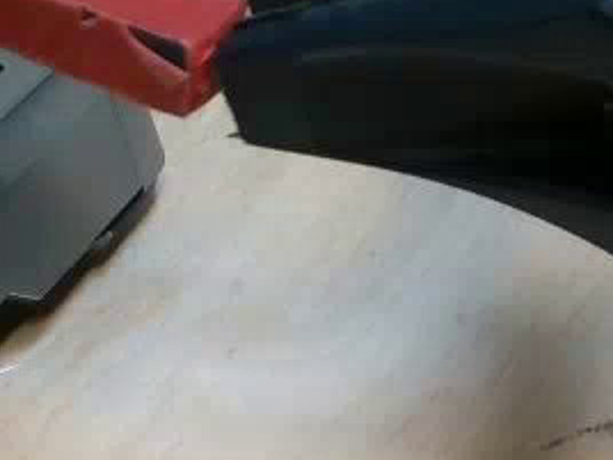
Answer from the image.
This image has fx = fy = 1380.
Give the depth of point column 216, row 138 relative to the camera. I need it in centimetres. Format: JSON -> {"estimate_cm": 46}
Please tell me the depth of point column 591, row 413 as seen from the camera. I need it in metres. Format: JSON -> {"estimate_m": 0.37}
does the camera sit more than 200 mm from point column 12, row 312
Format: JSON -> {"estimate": true}
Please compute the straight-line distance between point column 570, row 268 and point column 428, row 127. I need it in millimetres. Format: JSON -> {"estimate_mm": 205}
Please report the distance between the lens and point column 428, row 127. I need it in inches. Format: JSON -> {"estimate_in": 9}
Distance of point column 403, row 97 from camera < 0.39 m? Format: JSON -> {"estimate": true}
